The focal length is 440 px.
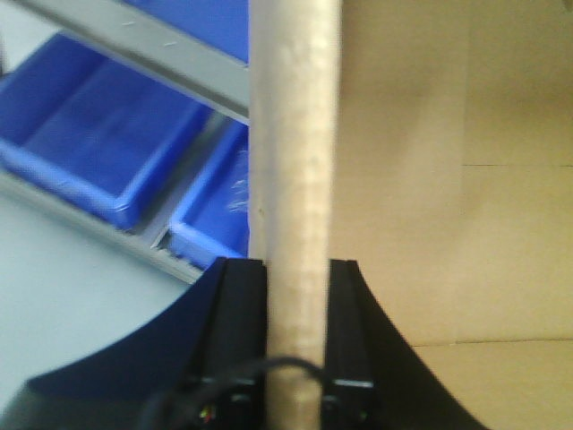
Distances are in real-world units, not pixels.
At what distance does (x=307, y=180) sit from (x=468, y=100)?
0.259 metres

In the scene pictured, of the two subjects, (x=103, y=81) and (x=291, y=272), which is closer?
(x=291, y=272)

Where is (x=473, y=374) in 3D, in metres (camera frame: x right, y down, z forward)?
(0.134, 0.122, 0.301)

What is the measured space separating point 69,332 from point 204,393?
1095mm

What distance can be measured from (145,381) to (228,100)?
0.495 meters

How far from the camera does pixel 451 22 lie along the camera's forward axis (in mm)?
297

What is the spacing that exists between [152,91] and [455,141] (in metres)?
0.911

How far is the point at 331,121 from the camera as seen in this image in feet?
0.289

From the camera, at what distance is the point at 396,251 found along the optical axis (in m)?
0.309

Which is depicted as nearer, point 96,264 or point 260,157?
point 260,157

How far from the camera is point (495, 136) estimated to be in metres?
0.310

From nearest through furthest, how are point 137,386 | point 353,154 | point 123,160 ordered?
point 137,386 < point 353,154 < point 123,160

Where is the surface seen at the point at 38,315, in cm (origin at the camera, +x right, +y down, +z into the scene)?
(-52.7, 27.1, 99.3)

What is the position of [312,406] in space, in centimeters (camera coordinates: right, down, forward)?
(0.7, 3.9, 8.1)

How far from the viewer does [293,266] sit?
91 mm

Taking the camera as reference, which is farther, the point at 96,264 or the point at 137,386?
the point at 96,264

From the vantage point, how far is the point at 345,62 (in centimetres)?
29.5

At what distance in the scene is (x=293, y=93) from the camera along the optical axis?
0.087 m

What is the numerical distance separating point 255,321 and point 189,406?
2.5 cm

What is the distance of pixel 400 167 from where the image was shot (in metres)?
0.306

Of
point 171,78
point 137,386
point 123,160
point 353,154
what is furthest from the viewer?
point 123,160

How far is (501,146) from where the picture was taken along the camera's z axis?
0.311 metres

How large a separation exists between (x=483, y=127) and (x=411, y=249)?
98mm
